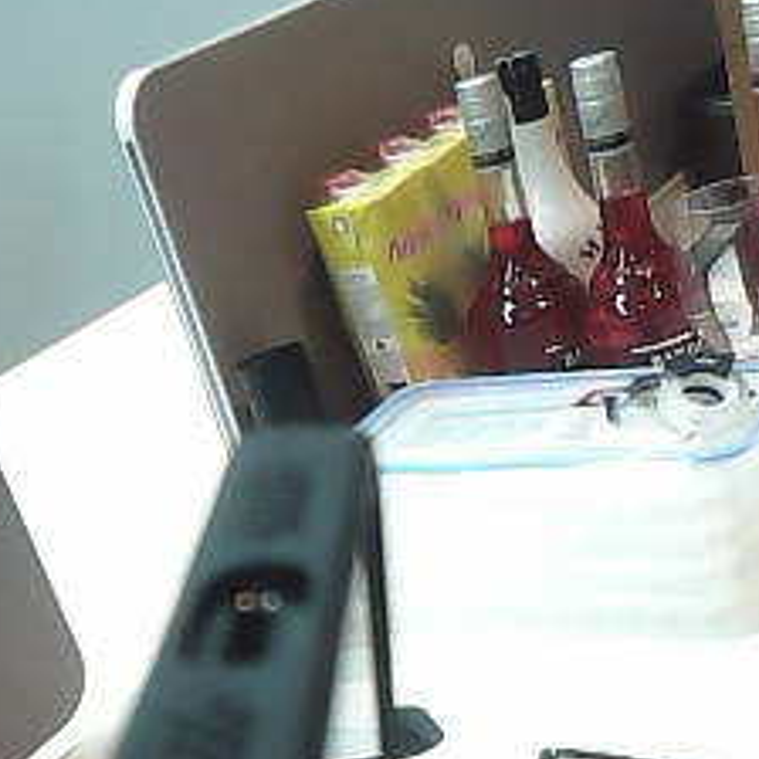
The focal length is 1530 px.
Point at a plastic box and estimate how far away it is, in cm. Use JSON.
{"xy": [618, 503], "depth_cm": 83.7}
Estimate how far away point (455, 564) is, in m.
0.919
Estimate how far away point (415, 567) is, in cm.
93.8
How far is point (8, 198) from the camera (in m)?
3.099
